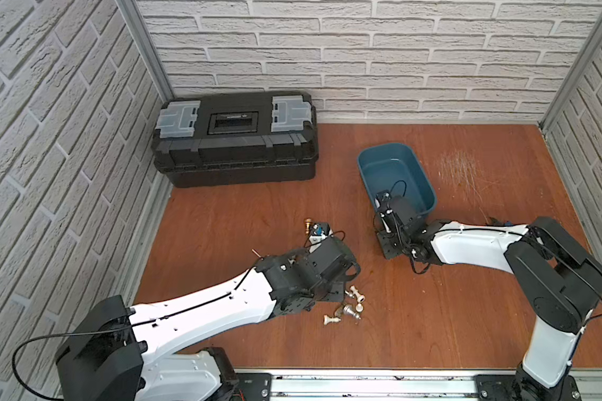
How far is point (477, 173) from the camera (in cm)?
111.2
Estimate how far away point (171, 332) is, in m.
0.450
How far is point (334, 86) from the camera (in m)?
1.171
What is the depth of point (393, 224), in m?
0.775
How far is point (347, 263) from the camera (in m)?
0.632
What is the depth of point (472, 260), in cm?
62.3
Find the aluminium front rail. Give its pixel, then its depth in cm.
(305, 398), 77.0 cm
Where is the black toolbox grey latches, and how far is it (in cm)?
(250, 138), 95.4 cm
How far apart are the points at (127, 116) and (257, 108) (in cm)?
32.5
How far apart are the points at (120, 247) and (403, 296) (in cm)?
70.5
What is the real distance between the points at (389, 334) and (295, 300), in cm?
36.1
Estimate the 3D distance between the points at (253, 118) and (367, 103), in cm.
39.1
